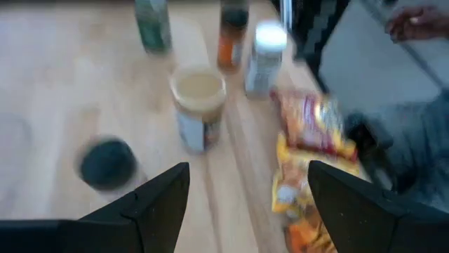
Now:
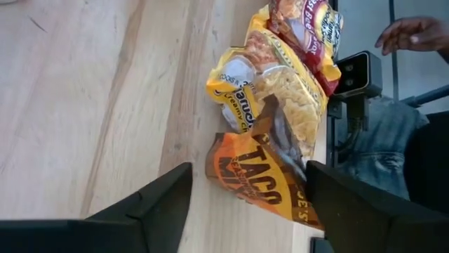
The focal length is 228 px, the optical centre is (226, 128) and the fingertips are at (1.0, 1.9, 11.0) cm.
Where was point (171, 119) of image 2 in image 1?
[257, 235]
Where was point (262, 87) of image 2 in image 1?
[305, 195]
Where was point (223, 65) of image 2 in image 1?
[276, 193]
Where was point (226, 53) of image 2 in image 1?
[274, 184]
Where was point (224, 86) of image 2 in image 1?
[284, 205]
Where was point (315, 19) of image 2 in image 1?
[315, 118]
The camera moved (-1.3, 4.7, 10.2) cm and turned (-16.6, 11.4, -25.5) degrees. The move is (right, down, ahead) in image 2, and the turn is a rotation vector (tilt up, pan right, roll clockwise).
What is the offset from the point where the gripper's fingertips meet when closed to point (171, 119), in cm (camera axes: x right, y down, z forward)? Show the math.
Same point in image 1: (257, 235)
Lens distortion: small
With the camera's turn undone = (257, 235) rotated by (16.6, -11.4, 25.5) degrees = (180, 158)
Disparity in y = 158 − 119 = 39 px
Pixels from centre = 158 − 128 = 30 px
Depth = (focal length × move down − pixels from centre × move ahead) / disparity = (228 × 4.7 − 30 × 10.2) / 39 = (1071.6 − 306) / 39 = 765.6 / 39 = 19.6 cm
Right of the camera = (x − centre x) × depth / focal length = (171 − 226) × 19.6 / 228 = -4.7 cm
Down from the camera = (y − centre y) × depth / focal length = (119 − 128) × 19.6 / 228 = -0.8 cm
From the fingertips = (right, down, depth) − fingertips = (-4.7, -0.8, 19.6) − (1.0, 1.9, 11.0) = (-5.7, -2.7, 8.6) cm
Between the fingers? no
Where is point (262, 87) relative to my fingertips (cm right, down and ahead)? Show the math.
Same point in image 1: (305, 195)
Lens distortion: small
With the camera's turn undone = (305, 195) rotated by (16.6, -11.4, 25.5) degrees = (236, 143)
Disparity in y = 143 − 87 = 56 px
Pixels from centre = 143 − 128 = 15 px
Depth = (focal length × move down − pixels from centre × move ahead) / disparity = (228 × 4.7 − 15 × 10.2) / 56 = (1071.6 − 153) / 56 = 918.6 / 56 = 16.4 cm
Right of the camera = (x − centre x) × depth / focal length = (262 − 226) × 16.4 / 228 = 2.6 cm
Down from the camera = (y − centre y) × depth / focal length = (87 − 128) × 16.4 / 228 = -2.9 cm
From the fingertips = (right, down, depth) − fingertips = (2.6, -2.9, 16.4) − (1.0, 1.9, 11.0) = (1.6, -4.8, 5.4) cm
Between the fingers? no
